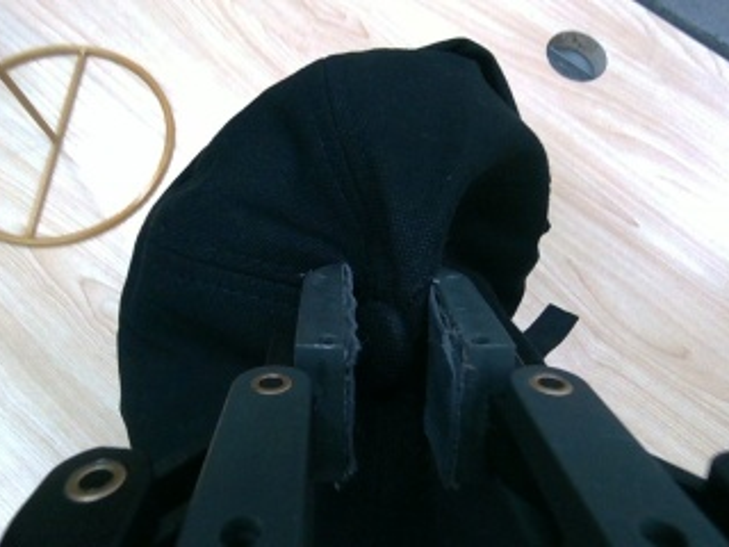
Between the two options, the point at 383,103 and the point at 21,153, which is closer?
the point at 383,103

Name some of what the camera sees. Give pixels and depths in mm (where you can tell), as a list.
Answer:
- base ring (51, 142)
- cap (349, 172): 115 mm

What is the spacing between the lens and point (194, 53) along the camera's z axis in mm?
370

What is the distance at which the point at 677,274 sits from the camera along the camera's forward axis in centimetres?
35.6

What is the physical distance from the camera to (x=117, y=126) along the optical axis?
1.128 feet

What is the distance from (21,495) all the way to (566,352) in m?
0.339

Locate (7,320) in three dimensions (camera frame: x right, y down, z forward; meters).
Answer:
(-0.222, 0.029, 0.296)

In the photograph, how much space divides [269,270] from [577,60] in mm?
388

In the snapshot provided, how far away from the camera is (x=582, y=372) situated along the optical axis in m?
0.327

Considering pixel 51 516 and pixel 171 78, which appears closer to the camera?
pixel 51 516

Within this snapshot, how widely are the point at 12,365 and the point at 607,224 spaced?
1.327 ft

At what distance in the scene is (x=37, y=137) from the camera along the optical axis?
335 millimetres

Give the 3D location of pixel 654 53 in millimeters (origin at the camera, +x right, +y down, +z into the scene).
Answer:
(238, -181, 416)

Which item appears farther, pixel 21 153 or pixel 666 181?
pixel 666 181

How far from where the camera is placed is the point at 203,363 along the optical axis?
0.417ft

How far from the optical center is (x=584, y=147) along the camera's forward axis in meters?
0.381

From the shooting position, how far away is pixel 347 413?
3.18 inches
